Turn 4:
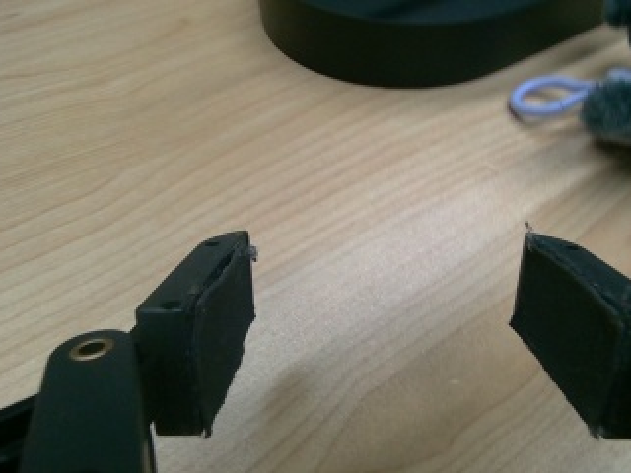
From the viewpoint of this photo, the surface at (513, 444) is 10.6 cm away.
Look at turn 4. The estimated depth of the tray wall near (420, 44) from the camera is 17.1 cm.
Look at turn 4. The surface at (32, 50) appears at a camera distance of 22.2 cm.
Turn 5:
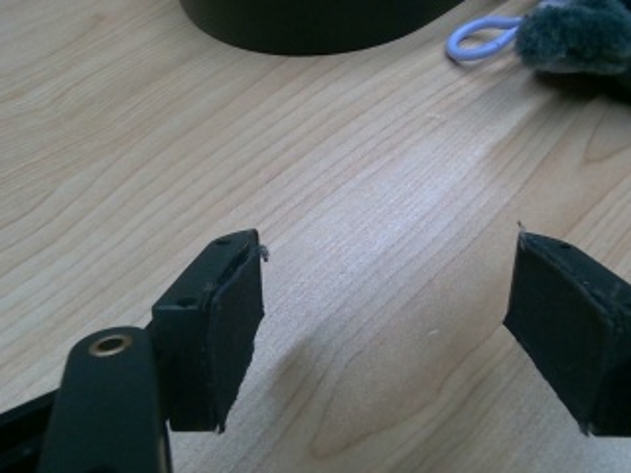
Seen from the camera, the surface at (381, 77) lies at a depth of 17.4 cm.
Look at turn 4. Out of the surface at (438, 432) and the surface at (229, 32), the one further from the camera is the surface at (229, 32).
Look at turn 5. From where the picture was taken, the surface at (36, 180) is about 16.3 cm away.
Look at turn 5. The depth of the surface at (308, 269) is 13.2 cm.
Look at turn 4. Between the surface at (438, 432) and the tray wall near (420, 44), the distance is 14.4 cm.
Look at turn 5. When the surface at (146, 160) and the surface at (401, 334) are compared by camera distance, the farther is the surface at (146, 160).
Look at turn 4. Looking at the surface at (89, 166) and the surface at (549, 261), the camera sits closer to the surface at (549, 261).
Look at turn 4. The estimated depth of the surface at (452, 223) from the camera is 14.6 cm.
